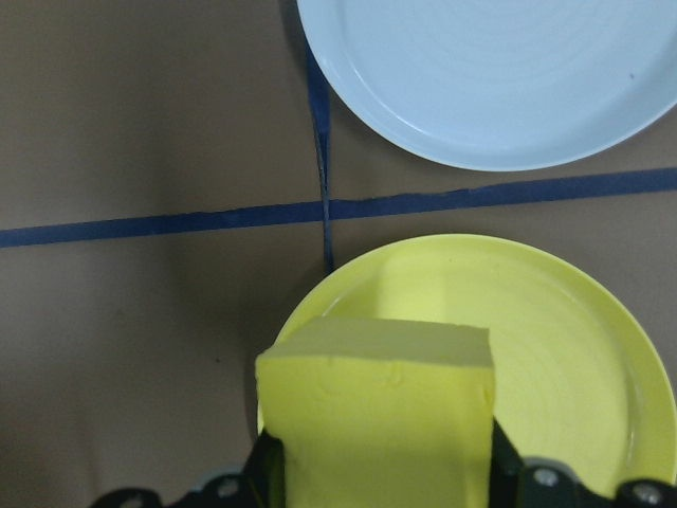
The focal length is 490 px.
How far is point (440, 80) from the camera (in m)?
0.225
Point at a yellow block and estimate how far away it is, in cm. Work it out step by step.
Position in the image: (377, 409)
Edges: (259, 412), (492, 412)
Size in pixels = 492 - 259 = 233 px
True size: about 6.1 cm
Depth = focal length * true size / size in pixels = 490 * 6.1 / 233 = 12.8 cm
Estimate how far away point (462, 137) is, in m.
0.225
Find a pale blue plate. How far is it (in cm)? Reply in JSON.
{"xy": [486, 74], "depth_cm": 22.2}
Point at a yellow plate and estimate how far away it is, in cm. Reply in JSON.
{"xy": [592, 348], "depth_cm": 22.7}
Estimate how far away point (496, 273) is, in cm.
23.0
